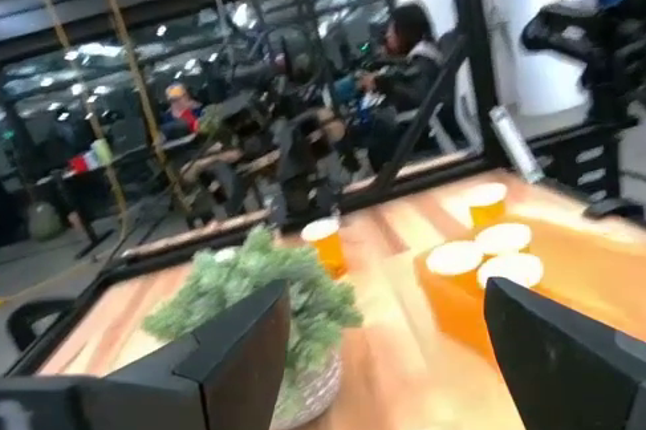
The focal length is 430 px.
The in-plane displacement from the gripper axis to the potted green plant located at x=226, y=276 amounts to 9.7 cm left and 7.9 cm down.
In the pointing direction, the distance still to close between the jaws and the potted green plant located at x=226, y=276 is 16.8 cm.
